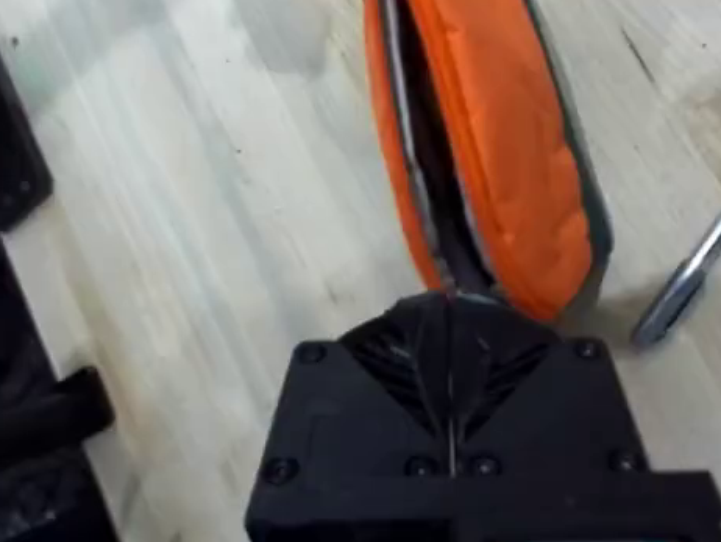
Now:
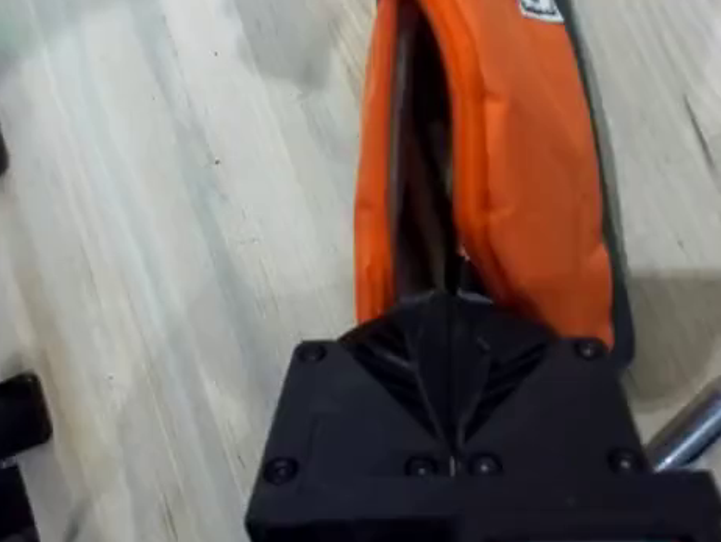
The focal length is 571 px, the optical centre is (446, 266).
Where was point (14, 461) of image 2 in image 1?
[82, 447]
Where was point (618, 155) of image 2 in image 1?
[575, 84]
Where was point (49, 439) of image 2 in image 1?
[112, 423]
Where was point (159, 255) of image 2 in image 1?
[196, 240]
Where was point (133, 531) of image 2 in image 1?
[197, 492]
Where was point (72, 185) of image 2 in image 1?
[112, 194]
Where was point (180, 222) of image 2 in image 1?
[211, 208]
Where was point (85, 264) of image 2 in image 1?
[130, 261]
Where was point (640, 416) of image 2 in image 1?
[624, 298]
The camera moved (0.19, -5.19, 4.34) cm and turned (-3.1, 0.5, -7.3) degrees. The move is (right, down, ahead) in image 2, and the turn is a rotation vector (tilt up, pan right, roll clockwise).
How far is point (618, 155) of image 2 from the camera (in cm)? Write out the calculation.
In image 1: (575, 84)
Lens distortion: small
Corrected for the turn = (575, 84) rotated by (3.1, -0.5, 7.3) degrees = (596, 68)
Disparity in y = 68 − 155 = -87 px
Pixels from centre = 68 − 266 = -198 px
Depth = (focal length × move down − pixels from centre × move ahead) ÷ disparity = (571 × (-5.19) − (-198) × 4.34) ÷ (-87) = (-2963.49 − (-859.32)) ÷ (-87) = -2104.17 ÷ (-87) = 24.2 cm
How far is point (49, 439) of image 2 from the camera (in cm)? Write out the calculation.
In image 1: (112, 423)
Lens distortion: small
Corrected for the turn = (112, 423) rotated by (3.1, -0.5, 7.3) degrees = (94, 348)
Disparity in y = 348 − 439 = -91 px
Pixels from centre = 348 − 266 = 82 px
Depth = (focal length × move down − pixels from centre × move ahead) ÷ disparity = (571 × (-5.19) − 82 × 4.34) ÷ (-91) = (-2963.49 − 355.88) ÷ (-91) = -3319.37 ÷ (-91) = 36.5 cm
